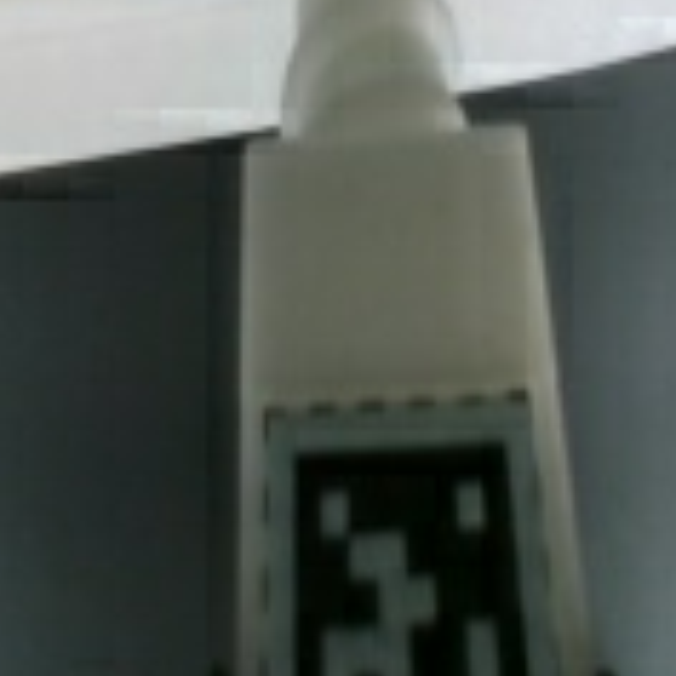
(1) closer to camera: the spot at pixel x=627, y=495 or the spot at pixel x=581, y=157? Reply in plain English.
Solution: Between the spot at pixel x=627, y=495 and the spot at pixel x=581, y=157, the lens is nearest to the spot at pixel x=581, y=157.
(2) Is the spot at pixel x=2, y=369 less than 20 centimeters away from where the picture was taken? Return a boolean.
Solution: False
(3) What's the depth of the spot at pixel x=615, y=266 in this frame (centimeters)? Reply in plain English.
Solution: In camera coordinates, the spot at pixel x=615, y=266 has a depth of 27.1 centimeters.
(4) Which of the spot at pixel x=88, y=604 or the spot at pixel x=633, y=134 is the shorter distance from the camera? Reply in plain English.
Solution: Of the spot at pixel x=633, y=134 and the spot at pixel x=88, y=604, the one nearer the lens is the spot at pixel x=633, y=134.
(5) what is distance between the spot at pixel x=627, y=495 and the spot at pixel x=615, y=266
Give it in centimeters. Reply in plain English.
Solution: The distance separating the spot at pixel x=627, y=495 and the spot at pixel x=615, y=266 is roughly 6.8 centimeters.
